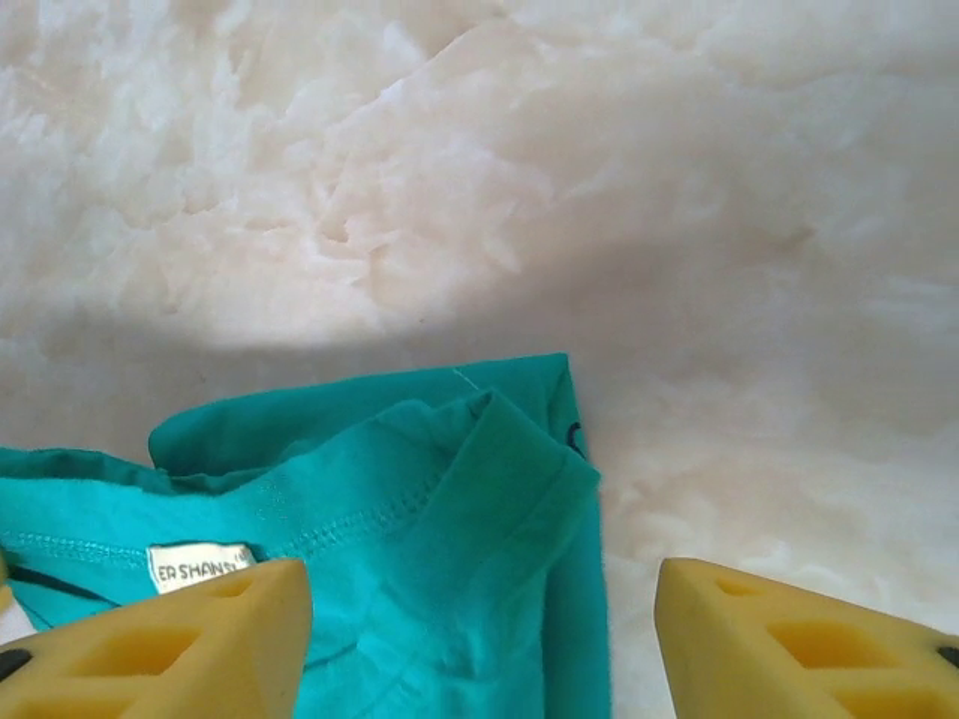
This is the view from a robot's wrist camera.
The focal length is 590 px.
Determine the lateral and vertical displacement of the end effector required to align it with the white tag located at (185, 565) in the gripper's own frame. 76 mm to the left, 39 mm down
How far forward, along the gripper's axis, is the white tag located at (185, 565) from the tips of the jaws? 44 mm
